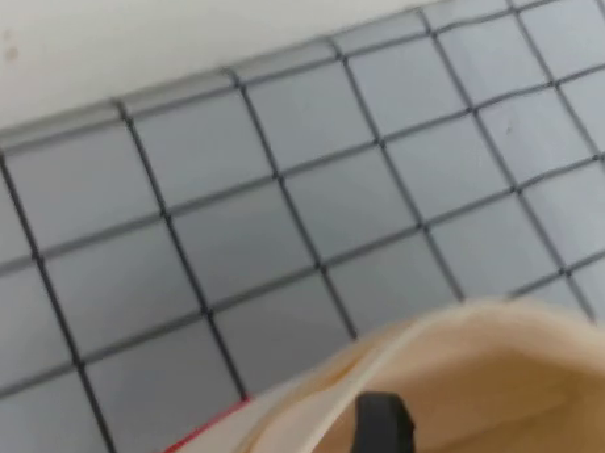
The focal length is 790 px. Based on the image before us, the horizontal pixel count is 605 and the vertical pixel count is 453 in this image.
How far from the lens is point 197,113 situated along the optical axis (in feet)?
1.10

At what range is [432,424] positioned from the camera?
0.28 meters

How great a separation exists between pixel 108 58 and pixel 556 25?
0.773 ft

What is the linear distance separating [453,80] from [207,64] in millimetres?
120

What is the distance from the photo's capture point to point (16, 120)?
0.998 feet

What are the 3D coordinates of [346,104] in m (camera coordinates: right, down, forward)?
(0.020, -0.055, 0.357)

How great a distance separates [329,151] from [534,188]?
0.315ft

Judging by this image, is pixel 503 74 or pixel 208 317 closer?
pixel 208 317

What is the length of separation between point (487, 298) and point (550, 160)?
0.269 ft

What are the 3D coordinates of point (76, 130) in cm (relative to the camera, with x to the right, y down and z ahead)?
(-8.9, -3.8, 31.6)

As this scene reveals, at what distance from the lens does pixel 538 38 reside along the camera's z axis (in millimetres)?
405

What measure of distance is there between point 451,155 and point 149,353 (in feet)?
0.54

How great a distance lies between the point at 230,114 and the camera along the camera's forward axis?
33.8 centimetres

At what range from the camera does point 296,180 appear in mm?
333

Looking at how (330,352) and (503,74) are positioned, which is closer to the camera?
(330,352)

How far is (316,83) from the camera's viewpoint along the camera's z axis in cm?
35.8

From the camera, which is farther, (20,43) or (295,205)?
(295,205)

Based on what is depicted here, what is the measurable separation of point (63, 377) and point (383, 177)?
0.16 metres

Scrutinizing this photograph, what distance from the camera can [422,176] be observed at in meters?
0.35

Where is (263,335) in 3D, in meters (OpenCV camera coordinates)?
(-0.015, 0.041, 0.298)

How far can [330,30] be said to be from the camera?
363mm
